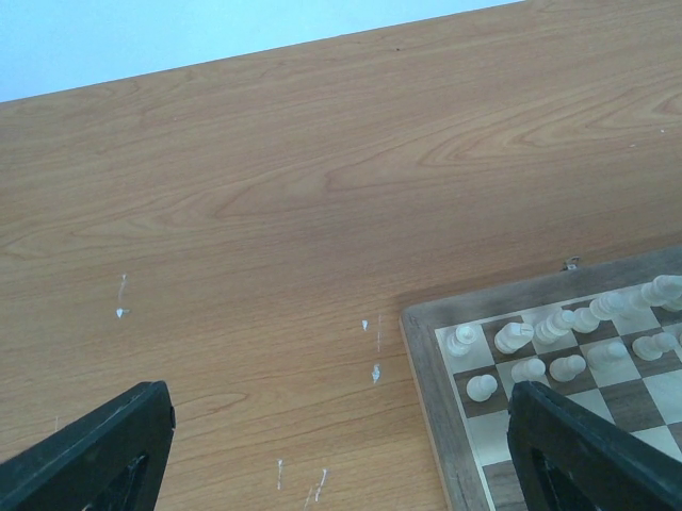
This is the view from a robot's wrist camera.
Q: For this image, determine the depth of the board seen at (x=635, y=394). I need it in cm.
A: Depth: 27 cm.
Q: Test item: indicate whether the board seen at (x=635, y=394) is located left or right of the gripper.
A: Right.
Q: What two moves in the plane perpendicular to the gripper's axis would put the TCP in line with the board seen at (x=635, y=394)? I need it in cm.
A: It's 20 cm to the right and 13 cm down.
